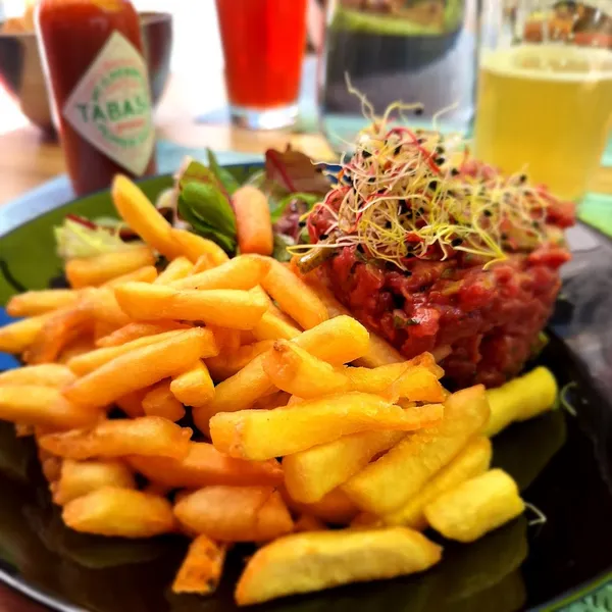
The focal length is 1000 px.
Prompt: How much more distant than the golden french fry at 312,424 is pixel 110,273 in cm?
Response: 7 cm

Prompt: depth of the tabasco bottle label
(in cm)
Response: 39 cm

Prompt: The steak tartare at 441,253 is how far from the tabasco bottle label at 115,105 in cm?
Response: 16 cm

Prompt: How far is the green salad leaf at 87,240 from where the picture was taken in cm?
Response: 33 cm

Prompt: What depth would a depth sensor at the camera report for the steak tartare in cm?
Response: 29 cm

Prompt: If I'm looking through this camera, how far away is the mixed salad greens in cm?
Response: 32 cm

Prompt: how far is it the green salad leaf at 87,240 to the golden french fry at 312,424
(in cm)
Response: 13 cm

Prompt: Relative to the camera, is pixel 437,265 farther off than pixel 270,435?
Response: yes

